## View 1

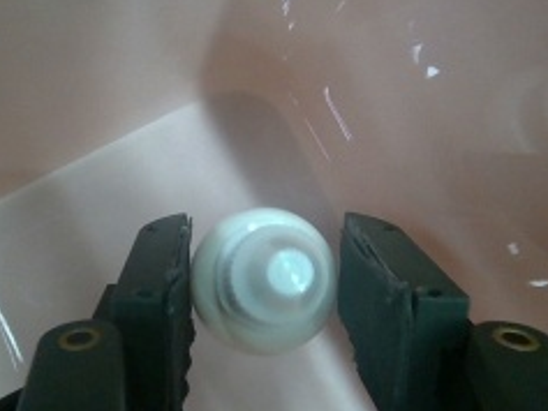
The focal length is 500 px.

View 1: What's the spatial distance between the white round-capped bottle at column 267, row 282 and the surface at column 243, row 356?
approx. 7.4 centimetres
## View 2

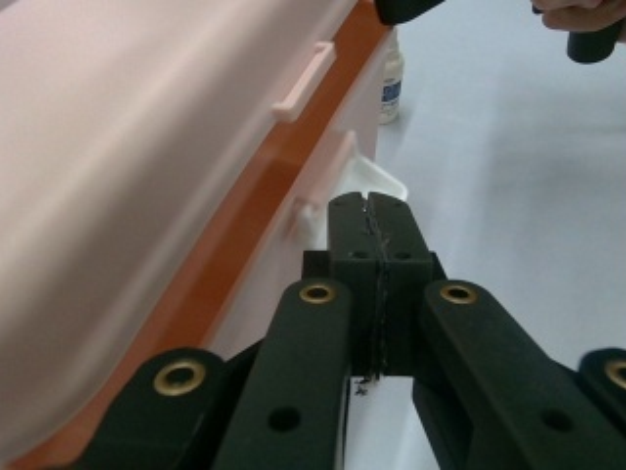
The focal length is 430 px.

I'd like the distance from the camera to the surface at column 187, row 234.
approx. 9.1 centimetres
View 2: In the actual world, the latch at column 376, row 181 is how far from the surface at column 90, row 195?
approx. 10.8 centimetres
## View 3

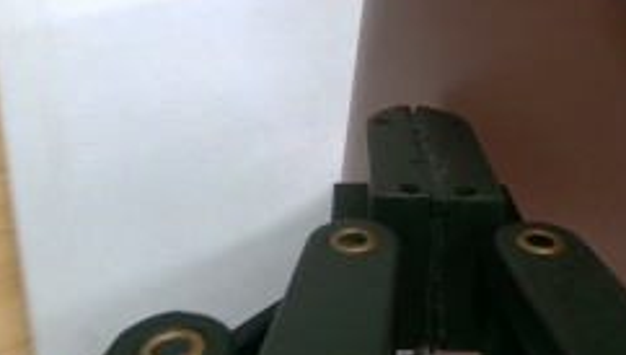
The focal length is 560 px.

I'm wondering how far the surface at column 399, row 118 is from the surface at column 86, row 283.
approx. 10.5 centimetres
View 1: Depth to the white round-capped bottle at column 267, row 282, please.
approx. 8.0 centimetres
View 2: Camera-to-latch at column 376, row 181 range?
approx. 16.2 centimetres
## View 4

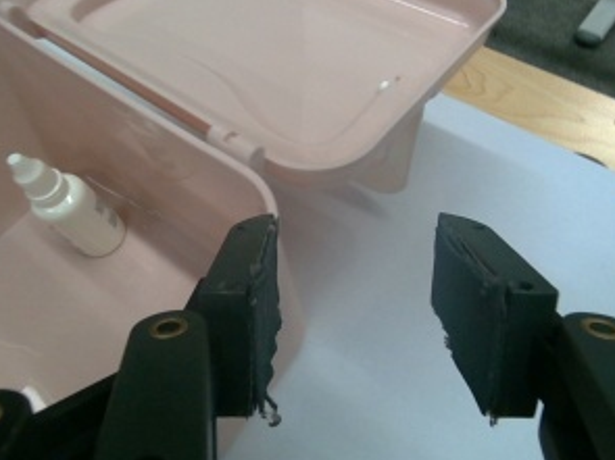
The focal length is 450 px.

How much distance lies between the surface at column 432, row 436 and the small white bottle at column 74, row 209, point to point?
approx. 21.8 centimetres
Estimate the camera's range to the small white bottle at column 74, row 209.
approx. 24.5 centimetres
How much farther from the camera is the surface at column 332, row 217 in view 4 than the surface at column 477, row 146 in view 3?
18.5 centimetres
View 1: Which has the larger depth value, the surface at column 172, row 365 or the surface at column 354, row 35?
the surface at column 354, row 35
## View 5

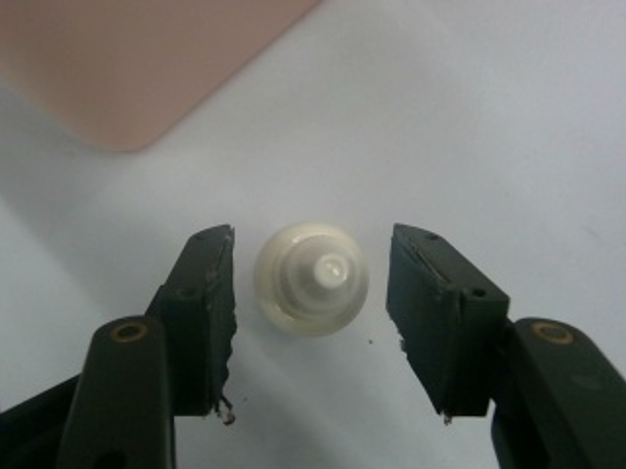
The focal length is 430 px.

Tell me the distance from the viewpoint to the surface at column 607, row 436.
approx. 5.3 centimetres
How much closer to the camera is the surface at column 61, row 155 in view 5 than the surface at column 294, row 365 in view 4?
8.4 centimetres
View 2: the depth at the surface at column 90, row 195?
approx. 7.6 centimetres
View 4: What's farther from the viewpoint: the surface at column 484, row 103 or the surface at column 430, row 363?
the surface at column 484, row 103
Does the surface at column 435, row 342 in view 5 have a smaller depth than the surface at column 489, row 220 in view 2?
yes
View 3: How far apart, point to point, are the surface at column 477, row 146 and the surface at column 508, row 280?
approx. 3.4 centimetres
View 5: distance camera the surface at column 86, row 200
approx. 15.7 centimetres
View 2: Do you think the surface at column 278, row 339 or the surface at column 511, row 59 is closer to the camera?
the surface at column 278, row 339
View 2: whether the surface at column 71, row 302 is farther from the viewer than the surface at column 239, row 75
no
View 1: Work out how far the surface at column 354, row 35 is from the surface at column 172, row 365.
approx. 12.7 centimetres
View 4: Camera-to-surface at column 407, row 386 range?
approx. 23.1 centimetres
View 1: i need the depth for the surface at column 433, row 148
approx. 16.3 centimetres
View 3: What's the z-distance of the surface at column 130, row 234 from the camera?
approx. 17.5 centimetres
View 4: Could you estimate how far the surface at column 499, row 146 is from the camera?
approx. 29.3 centimetres
